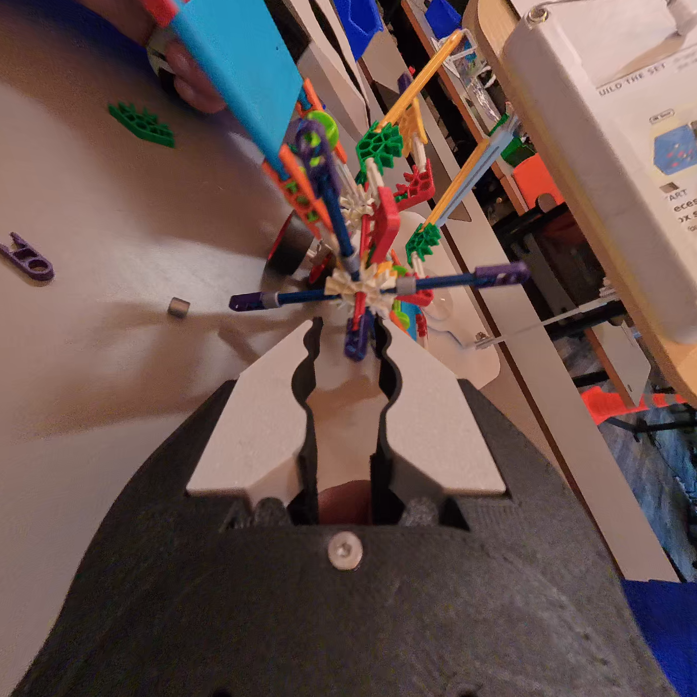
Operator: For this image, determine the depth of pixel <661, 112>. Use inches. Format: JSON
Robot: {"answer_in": 7}
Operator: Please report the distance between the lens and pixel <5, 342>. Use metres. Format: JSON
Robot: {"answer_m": 0.13}
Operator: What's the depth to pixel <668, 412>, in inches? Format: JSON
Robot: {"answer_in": 171}
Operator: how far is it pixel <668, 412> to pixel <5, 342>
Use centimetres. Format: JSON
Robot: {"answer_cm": 653}
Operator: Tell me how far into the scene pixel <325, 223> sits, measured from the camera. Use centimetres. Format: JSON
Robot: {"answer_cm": 12}
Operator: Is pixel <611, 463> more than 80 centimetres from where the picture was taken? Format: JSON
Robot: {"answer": false}
